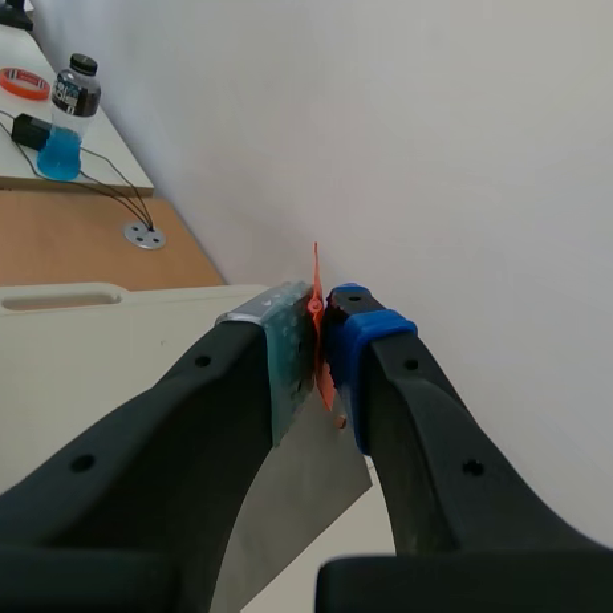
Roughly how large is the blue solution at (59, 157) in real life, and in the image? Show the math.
Physical size ~ 9.0 cm
Endpoints: (59, 128), (59, 179)
Size in pixels = 179 - 128 = 51 px
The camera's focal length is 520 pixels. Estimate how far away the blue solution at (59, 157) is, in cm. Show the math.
Depth = focal length * physical size / size in pixels = 520 * 9.0 / 51 = 91.8 cm
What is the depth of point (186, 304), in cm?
55.6
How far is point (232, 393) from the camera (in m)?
0.090
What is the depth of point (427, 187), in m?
0.686
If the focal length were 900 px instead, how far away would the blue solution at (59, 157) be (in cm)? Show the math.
Depth = focal length * physical size / size in pixels = 900 * 9.0 / 51 = 158.8 cm
